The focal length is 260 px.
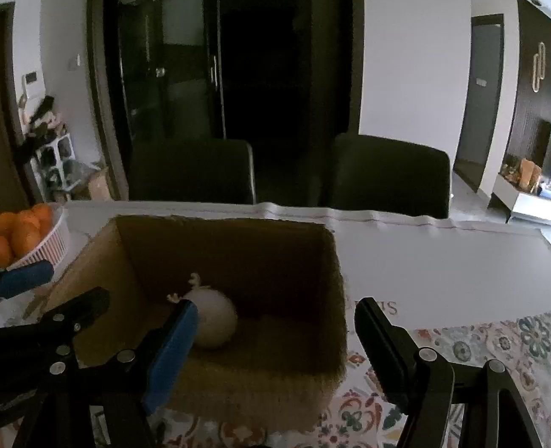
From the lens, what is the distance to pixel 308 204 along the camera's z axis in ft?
5.70

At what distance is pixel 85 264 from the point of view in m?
0.20

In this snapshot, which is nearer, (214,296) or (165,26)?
(214,296)

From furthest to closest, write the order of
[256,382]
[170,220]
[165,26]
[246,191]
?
[165,26]
[246,191]
[170,220]
[256,382]

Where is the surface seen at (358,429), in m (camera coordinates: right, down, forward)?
(0.085, 0.208, 0.196)

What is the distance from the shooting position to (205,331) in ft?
0.84

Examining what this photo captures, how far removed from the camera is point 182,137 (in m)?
1.47

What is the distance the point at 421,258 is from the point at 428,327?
0.495 feet

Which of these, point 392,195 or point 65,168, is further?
point 65,168

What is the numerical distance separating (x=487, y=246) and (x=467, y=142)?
3008 millimetres

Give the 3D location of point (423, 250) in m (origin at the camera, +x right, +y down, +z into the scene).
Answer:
(0.272, 0.048, 0.427)

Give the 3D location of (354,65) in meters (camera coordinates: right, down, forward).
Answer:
(0.370, -0.746, 1.029)

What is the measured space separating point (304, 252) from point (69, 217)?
66.6cm

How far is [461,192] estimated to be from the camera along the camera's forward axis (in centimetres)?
230.9

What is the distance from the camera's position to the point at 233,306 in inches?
12.04

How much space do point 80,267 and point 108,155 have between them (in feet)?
5.32

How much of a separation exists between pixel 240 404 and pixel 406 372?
0.14 metres

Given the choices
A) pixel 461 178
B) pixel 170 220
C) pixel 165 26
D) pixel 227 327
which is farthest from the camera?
pixel 461 178

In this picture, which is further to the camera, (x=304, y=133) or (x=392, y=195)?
(x=304, y=133)

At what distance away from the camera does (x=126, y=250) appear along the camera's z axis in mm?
270

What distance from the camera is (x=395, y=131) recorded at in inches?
46.78

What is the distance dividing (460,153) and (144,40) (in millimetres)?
3556

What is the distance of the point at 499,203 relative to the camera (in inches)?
74.50
